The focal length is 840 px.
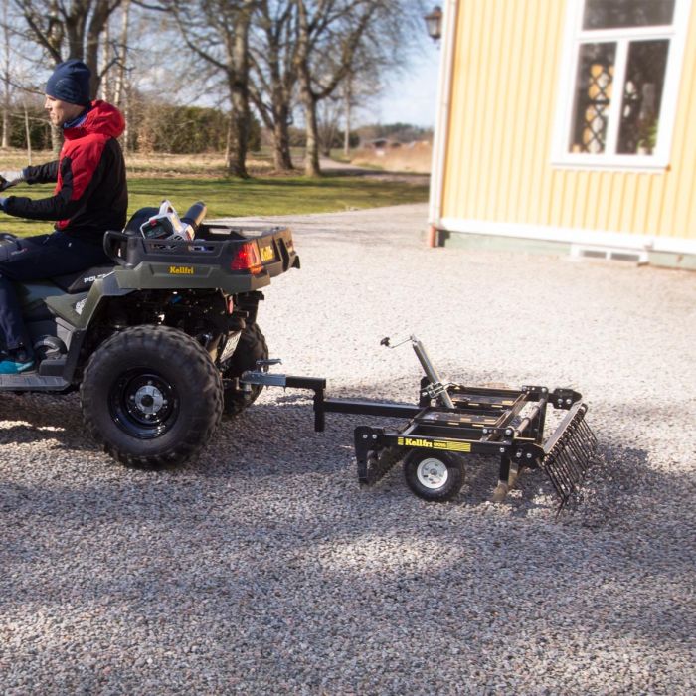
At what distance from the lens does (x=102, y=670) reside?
2.56 metres

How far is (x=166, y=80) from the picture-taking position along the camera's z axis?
2514 centimetres

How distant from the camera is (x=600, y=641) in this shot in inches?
111

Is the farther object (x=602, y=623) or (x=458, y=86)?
(x=458, y=86)

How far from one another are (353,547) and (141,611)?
0.92 meters

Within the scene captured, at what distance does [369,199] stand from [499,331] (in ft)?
53.4

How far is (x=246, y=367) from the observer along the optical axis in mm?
4961

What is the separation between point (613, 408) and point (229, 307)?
2.71m

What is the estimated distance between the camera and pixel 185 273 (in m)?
4.00

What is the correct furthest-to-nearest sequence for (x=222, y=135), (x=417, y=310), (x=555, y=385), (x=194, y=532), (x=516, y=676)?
(x=222, y=135), (x=417, y=310), (x=555, y=385), (x=194, y=532), (x=516, y=676)

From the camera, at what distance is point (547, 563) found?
3.36 metres

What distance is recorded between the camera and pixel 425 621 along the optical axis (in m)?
2.90

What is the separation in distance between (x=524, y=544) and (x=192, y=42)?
25564 mm

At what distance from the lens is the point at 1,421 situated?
489 centimetres

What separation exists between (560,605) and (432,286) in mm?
6941

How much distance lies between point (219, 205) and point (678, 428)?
13200 mm

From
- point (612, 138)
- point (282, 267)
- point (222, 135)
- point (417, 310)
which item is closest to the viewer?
point (282, 267)

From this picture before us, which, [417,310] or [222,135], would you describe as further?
[222,135]

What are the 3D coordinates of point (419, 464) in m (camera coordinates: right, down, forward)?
(0.33, 0.54, 3.92)

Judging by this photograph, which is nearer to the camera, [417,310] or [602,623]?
[602,623]

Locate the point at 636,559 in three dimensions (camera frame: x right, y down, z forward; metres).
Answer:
(1.18, 0.86, 3.44)

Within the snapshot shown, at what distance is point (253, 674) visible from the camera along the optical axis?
8.42 ft

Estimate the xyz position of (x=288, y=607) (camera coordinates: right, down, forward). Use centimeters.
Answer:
(-21, 91, 296)
